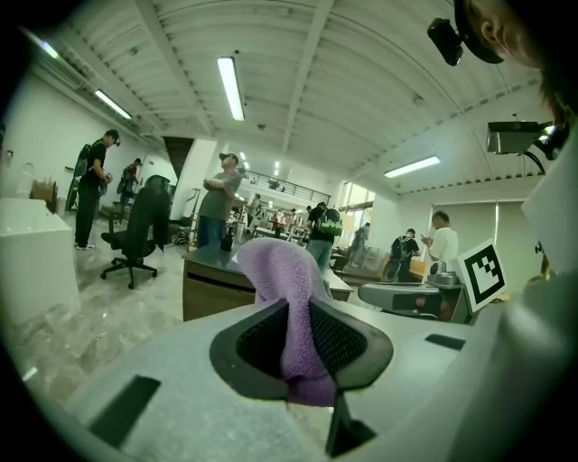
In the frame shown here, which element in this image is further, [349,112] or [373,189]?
[373,189]

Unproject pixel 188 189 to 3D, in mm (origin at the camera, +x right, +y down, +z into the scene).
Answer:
(-2952, -1196, 3151)

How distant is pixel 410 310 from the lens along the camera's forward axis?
11.7cm

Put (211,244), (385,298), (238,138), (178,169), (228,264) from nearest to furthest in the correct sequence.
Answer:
(385,298)
(228,264)
(211,244)
(238,138)
(178,169)

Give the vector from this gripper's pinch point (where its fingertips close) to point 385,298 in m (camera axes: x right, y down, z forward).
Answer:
(0.101, 0.027, 0.028)

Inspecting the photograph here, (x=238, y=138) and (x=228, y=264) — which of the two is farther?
(x=238, y=138)

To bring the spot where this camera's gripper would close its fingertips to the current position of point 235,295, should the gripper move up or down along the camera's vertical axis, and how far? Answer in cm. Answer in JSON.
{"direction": "down", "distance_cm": 22.2}

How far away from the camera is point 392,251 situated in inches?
104.72

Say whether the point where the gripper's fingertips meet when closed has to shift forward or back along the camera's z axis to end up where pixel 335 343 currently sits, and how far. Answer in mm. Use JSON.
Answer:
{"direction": "back", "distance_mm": 38}

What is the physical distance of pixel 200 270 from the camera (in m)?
0.491

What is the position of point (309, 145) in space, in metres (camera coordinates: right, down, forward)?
(0.341, -2.016, 2.872)

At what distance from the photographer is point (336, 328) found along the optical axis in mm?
73

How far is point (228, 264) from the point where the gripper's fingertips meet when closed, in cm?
56.0

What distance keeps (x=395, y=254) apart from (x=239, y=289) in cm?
320.9

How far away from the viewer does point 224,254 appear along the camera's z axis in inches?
26.74

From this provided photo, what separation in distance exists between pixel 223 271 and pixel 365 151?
3224 mm

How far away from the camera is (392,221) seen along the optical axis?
3.998 meters

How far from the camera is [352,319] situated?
0.235 feet

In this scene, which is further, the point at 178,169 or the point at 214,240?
the point at 178,169

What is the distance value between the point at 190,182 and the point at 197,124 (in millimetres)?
1588

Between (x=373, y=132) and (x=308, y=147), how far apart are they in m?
1.533

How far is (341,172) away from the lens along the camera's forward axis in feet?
11.258

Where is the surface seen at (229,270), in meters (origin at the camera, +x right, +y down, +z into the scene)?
(-0.264, 0.157, 0.517)

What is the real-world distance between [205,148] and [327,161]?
137.51 inches

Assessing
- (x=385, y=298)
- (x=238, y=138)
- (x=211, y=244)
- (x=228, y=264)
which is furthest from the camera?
(x=238, y=138)

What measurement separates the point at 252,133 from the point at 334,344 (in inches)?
150.08

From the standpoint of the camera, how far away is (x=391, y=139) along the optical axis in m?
1.823
